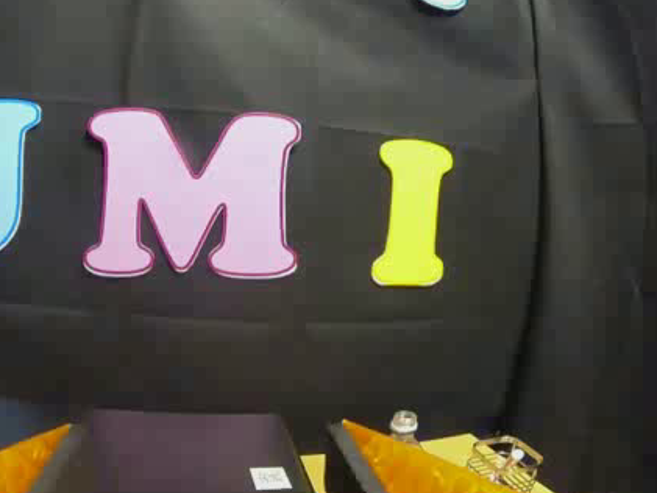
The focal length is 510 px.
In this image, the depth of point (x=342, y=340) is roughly 95.5 cm.
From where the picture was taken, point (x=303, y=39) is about 92.8 cm away.
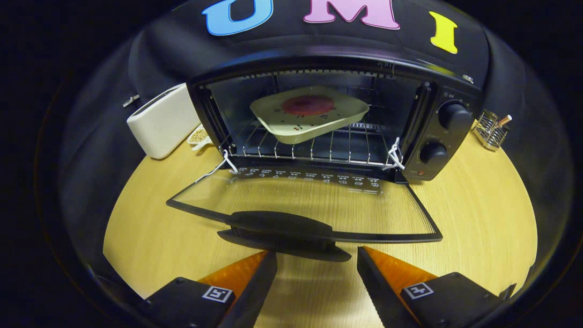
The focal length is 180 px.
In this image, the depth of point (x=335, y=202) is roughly 21.8 cm.
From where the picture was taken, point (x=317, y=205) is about 21.7 cm away.
